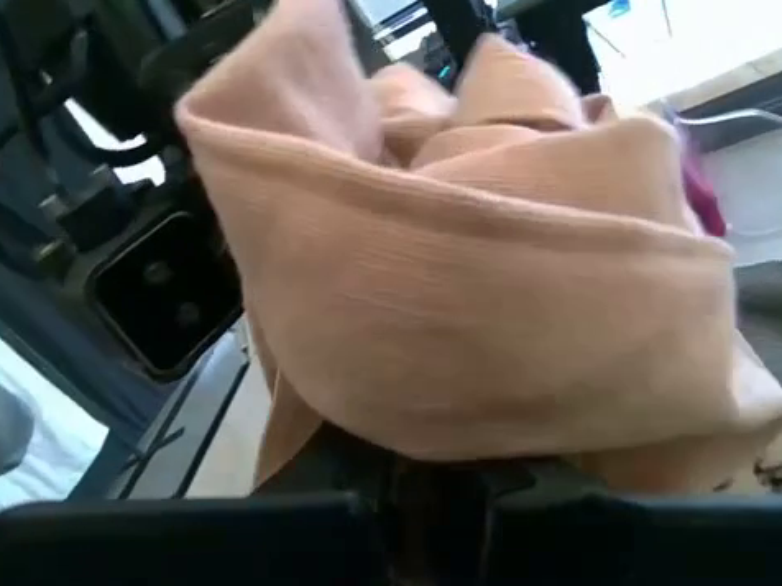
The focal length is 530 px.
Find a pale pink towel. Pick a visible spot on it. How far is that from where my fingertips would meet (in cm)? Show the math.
Where the fingertips would meet: at (404, 385), depth ≈ 10.9 cm
Pale pink towel: at (488, 281), depth ≈ 6.8 cm
Ahead = object depth - fingertip depth = 6.8 - 10.9 = -4.1 cm
Right of the fingertips ≈ 0.7 cm
Down from the fingertips ≈ -2.0 cm
Straight-line distance = √(ahead² + right² + down²) = √((-4.1)² + 0.7² + (-2.0)²) = 4.6 cm
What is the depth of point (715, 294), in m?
0.078
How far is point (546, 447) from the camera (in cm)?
7.4
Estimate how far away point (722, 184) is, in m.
0.448
